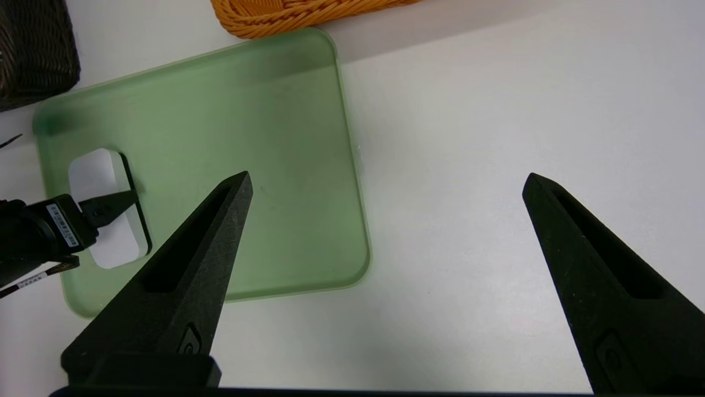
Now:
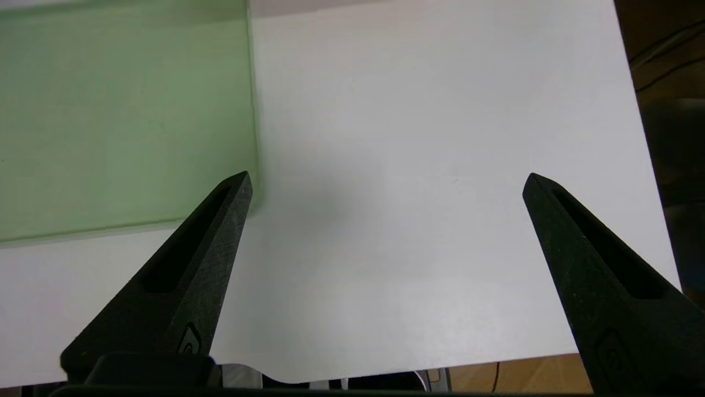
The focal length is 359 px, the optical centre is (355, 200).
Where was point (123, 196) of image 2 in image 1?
[235, 264]
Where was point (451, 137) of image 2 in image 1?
[578, 188]
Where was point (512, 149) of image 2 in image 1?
[656, 199]
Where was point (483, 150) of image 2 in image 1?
[618, 202]
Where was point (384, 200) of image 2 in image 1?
[501, 263]
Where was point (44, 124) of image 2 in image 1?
[154, 197]
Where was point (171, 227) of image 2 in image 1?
[284, 293]
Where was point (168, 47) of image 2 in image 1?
[256, 106]
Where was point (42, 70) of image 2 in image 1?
[142, 142]
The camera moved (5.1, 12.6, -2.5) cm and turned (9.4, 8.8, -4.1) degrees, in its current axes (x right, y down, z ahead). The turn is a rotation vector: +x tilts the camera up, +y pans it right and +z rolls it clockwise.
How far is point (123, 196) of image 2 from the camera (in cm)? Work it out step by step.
Same point in image 1: (235, 264)
Lens distortion: small
Without the rotation = (235, 264) rotated by (-9.4, -8.8, 4.1) degrees = (156, 322)
Shift in y = 322 − 196 = 126 px
Pixels from centre = 322 − 200 = 122 px
Depth = (focal length × move down − pixels from centre × move ahead) / shift = (359 × 12.6 − 122 × (-2.5)) / 126 = (4523.4 − (-305)) / 126 = 4828.4 / 126 = 38.3 cm
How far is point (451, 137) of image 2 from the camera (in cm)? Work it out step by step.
Same point in image 1: (578, 188)
Lens distortion: small
Without the rotation = (578, 188) rotated by (-9.4, -8.8, 4.1) degrees = (508, 259)
Shift in y = 259 − 137 = 122 px
Pixels from centre = 259 − 200 = 59 px
Depth = (focal length × move down − pixels from centre × move ahead) / shift = (359 × 12.6 − 59 × (-2.5)) / 122 = (4523.4 − (-147.5)) / 122 = 4670.9 / 122 = 38.3 cm
